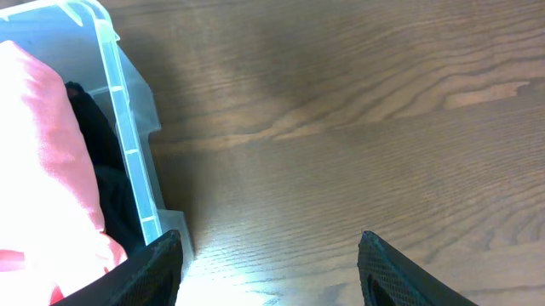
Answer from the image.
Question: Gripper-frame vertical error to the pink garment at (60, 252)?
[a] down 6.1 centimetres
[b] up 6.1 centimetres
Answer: [a]

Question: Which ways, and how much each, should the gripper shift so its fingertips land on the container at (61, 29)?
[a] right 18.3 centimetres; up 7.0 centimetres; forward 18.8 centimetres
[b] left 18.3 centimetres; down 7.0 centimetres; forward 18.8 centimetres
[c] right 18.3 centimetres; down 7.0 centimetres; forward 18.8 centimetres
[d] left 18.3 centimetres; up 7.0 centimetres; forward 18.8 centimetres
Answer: [d]

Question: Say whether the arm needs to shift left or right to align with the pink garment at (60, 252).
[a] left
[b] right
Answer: [a]

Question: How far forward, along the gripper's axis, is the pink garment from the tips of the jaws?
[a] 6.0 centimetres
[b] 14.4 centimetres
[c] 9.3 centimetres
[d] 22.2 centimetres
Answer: [a]

